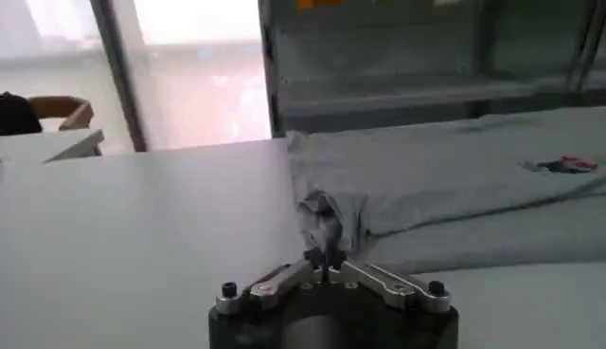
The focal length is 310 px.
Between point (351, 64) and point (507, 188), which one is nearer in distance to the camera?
point (507, 188)

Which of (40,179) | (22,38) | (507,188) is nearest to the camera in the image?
(507,188)

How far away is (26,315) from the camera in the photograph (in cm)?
19.7

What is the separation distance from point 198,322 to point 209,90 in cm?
148.1

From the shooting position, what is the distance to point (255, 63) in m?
1.47

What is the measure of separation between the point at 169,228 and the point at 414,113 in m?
1.30

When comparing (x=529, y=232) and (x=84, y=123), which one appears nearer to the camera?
(x=529, y=232)

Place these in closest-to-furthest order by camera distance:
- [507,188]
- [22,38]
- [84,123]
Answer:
[507,188] → [84,123] → [22,38]

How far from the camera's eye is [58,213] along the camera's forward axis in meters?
0.32

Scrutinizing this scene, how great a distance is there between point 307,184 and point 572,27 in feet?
3.73

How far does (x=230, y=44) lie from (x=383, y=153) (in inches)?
50.08

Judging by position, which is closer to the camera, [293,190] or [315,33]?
[293,190]

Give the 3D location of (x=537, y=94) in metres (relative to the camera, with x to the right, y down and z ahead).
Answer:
(0.826, -0.297, 1.096)

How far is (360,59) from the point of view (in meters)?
1.32

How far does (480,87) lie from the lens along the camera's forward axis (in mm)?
1063

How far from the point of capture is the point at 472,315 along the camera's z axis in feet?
0.56

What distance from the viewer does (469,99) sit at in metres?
1.04

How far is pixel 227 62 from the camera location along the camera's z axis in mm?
1465

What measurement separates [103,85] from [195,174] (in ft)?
4.71

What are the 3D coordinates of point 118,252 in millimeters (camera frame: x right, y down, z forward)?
(-149, 60, 249)

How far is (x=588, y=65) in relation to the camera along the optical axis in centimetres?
95.7

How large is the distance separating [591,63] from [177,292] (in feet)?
4.24

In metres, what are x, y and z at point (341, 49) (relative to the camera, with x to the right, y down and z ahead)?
(0.155, -0.533, 1.293)
